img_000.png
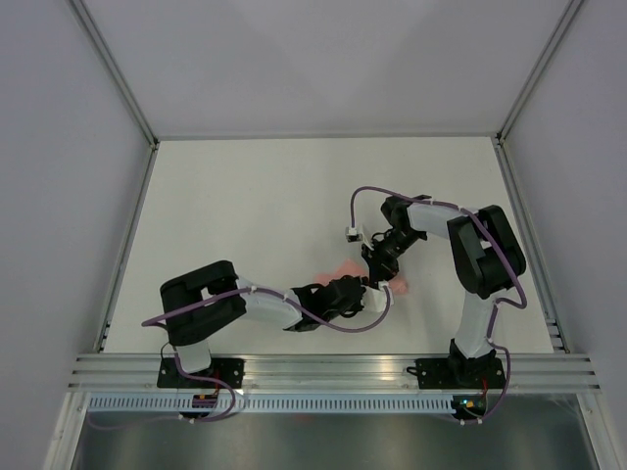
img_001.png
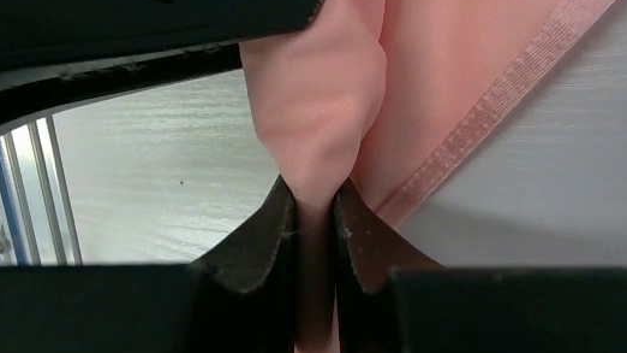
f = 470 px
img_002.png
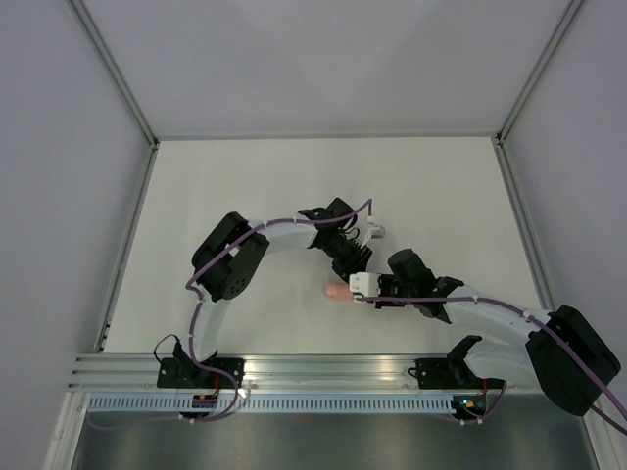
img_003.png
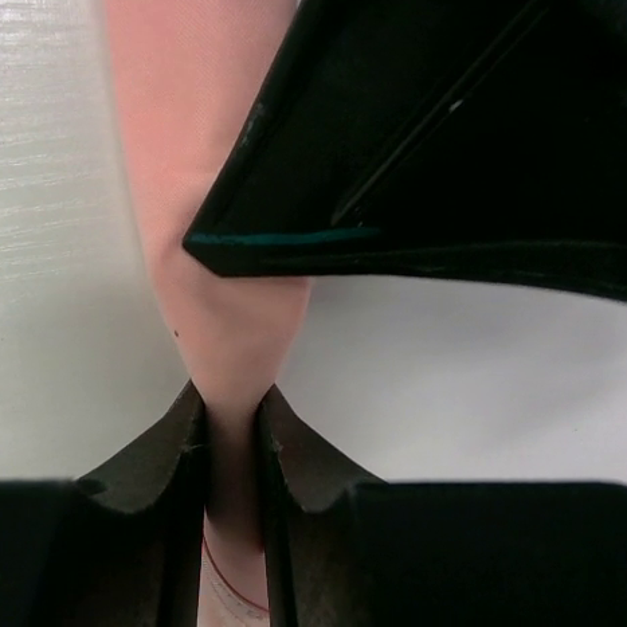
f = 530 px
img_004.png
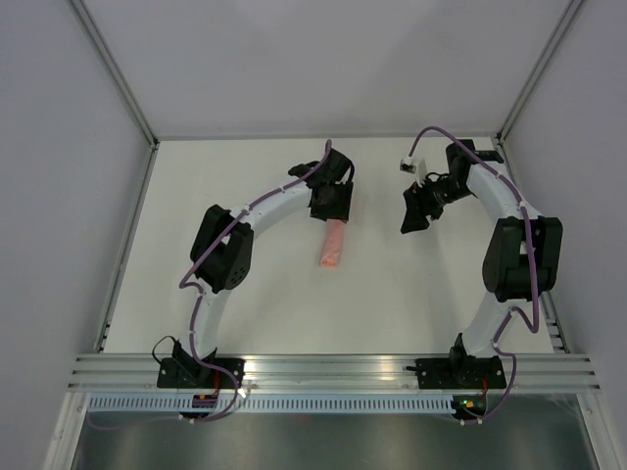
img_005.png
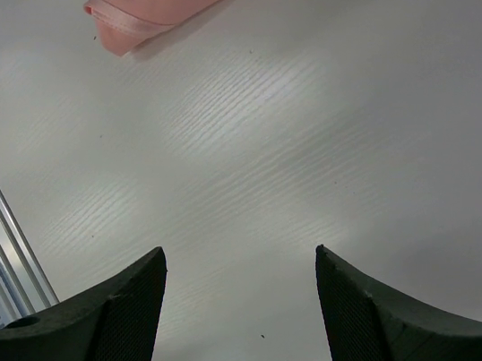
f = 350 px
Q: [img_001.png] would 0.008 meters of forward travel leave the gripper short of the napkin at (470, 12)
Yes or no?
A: yes
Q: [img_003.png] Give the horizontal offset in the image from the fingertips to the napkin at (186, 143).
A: 0.010 meters to the left
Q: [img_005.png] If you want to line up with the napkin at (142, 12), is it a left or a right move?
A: left
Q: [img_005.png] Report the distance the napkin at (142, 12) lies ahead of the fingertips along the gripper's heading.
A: 0.177 meters
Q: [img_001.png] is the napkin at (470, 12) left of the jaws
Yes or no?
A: no
